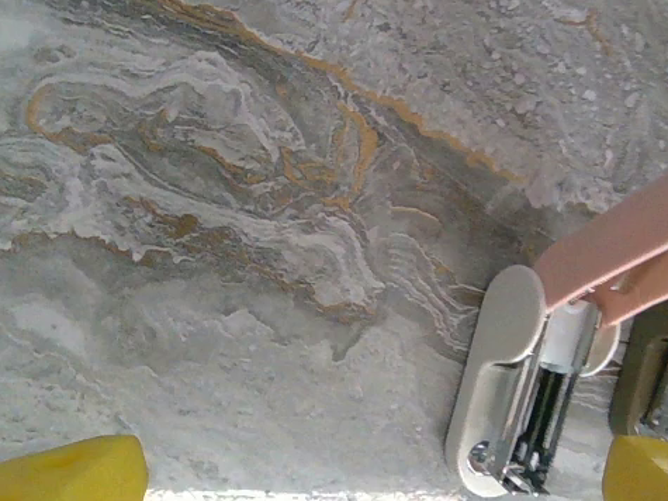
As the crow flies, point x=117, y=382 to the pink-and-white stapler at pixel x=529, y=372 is 10.1 centimeters.
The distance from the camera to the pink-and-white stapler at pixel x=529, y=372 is 13.9 centimeters.
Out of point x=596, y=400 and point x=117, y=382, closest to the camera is point x=117, y=382.
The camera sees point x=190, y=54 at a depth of 12.8 centimeters.
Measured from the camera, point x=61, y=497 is 7.2 centimeters away.
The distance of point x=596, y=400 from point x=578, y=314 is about 4.9 centimeters.
